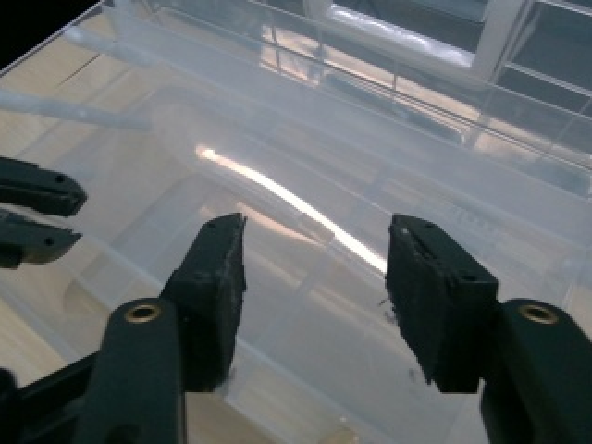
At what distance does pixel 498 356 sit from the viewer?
0.238 feet

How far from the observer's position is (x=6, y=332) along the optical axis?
31.3cm

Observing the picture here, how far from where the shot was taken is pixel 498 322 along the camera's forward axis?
7.3 centimetres

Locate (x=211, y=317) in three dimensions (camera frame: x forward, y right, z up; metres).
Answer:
(0.073, -0.015, -0.017)

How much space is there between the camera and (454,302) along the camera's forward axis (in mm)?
75

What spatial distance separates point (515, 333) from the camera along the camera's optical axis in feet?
0.222

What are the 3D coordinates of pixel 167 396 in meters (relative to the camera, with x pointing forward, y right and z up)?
(0.052, -0.017, -0.023)

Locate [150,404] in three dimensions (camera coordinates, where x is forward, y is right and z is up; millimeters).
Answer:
(52, -19, -24)

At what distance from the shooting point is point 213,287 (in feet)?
0.240

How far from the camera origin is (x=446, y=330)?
7.6 centimetres

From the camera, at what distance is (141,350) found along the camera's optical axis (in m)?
0.060

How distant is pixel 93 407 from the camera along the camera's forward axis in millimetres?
50
